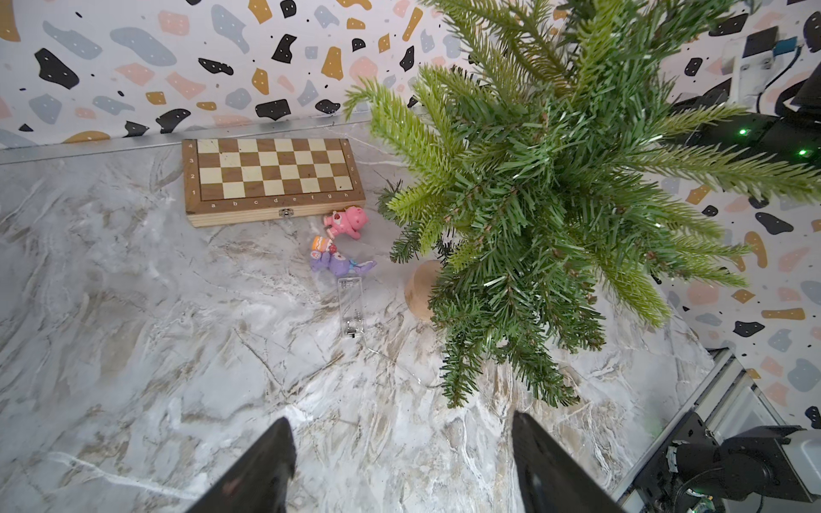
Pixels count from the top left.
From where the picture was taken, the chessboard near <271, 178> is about 41.9 centimeters away.
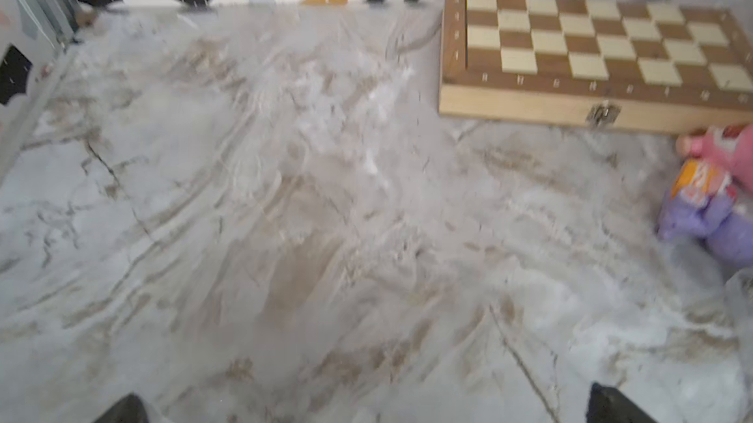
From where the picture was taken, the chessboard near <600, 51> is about 33.4 centimeters away.
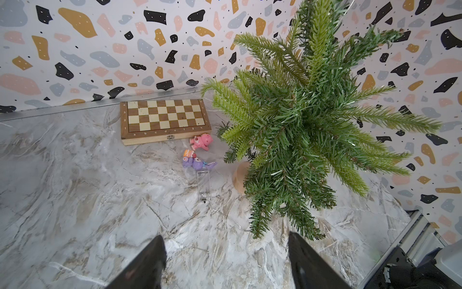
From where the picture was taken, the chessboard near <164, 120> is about 46.5 centimeters away.
